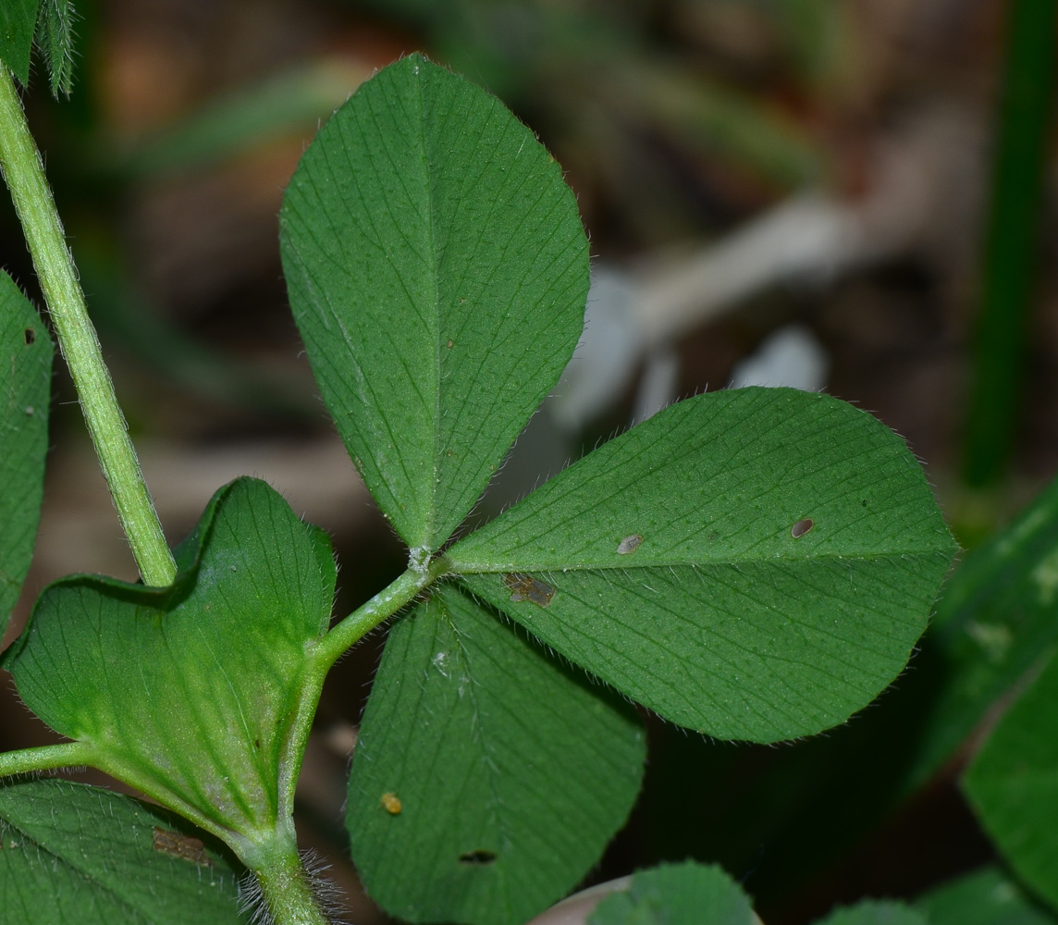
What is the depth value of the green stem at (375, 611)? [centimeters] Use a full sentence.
The green stem at (375, 611) sits 7.6 cm from the camera.
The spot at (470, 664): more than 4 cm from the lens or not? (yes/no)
Yes.
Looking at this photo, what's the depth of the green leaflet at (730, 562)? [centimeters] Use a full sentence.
The distance between the lens and the green leaflet at (730, 562) is 7.9 cm.
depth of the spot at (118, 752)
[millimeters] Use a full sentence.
The spot at (118, 752) is at a depth of 74 mm.
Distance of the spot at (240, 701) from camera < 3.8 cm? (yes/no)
No.
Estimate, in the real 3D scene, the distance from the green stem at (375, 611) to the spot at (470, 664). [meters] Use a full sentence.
Between the green stem at (375, 611) and the spot at (470, 664), the distance is 0.008 m.
